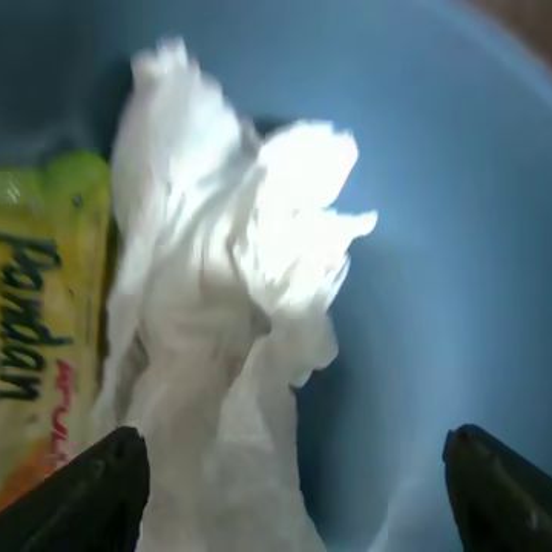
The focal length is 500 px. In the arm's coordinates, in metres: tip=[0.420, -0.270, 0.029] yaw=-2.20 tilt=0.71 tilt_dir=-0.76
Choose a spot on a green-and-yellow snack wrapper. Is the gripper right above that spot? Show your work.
Green-and-yellow snack wrapper: pixel (0, 368)
Where the gripper would land: (280, 446)
Offset right in the picture ~ -0.058 m
Offset up in the picture ~ 0.015 m
Picture right, in the arm's axes = (cos(yaw), sin(yaw)) = (cos(-2.20), sin(-2.20)) = (-0.589, -0.808)
Picture up, in the arm's axes = (-sin(yaw), cos(yaw)) = (0.808, -0.589)
Move = offset right * picture right + offset up * picture up = -0.058 * (-0.589, -0.808) + 0.015 * (0.808, -0.589) = (0.046, 0.038) m
New position = tip + move = (0.420, -0.270) + (0.046, 0.038) = (0.466, -0.232) m
Distance to move = sqrt(0.046**2 + 0.038**2) = 0.060 m
Lined up (within 0.02 m)? 0.060 >= 0.02, so no
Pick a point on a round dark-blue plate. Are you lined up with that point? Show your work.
Round dark-blue plate: pixel (535, 262)
Where the gripper would land: (280, 446)
Offset right in the picture ~ 0.052 m
Offset up in the picture ~ 0.039 m
Picture right, in the arm's axes = (cos(yaw), sin(yaw)) = (cos(-2.20), sin(-2.20)) = (-0.589, -0.808)
Picture up, in the arm's axes = (-sin(yaw), cos(yaw)) = (0.808, -0.589)
Move = offset right * picture right + offset up * picture up = 0.052 * (-0.589, -0.808) + 0.039 * (0.808, -0.589) = (0.001, -0.065) m
New position = tip + move = (0.420, -0.270) + (0.001, -0.065) = (0.421, -0.335) m
Distance to move = sqrt(0.001**2 + (-0.065)**2) = 0.065 m
Lined up (within 0.02 m)? 0.065 >= 0.02, so no
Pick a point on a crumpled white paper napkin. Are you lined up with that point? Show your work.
Crumpled white paper napkin: pixel (229, 292)
Where the gripper would land: (280, 446)
Offset right in the picture ~ -0.013 m
Offset up in the picture ~ 0.034 m
Picture right, in the arm's axes = (cos(yaw), sin(yaw)) = (cos(-2.20), sin(-2.20)) = (-0.589, -0.808)
Picture up, in the arm's axes = (-sin(yaw), cos(yaw)) = (0.808, -0.589)
Move = offset right * picture right + offset up * picture up = -0.013 * (-0.589, -0.808) + 0.034 * (0.808, -0.589) = (0.035, -0.010) m
New position = tip + move = (0.420, -0.270) + (0.035, -0.010) = (0.455, -0.280) m
Distance to move = sqrt(0.035**2 + (-0.010)**2) = 0.036 m
Lined up (within 0.02 m)? 0.036 >= 0.02, so no
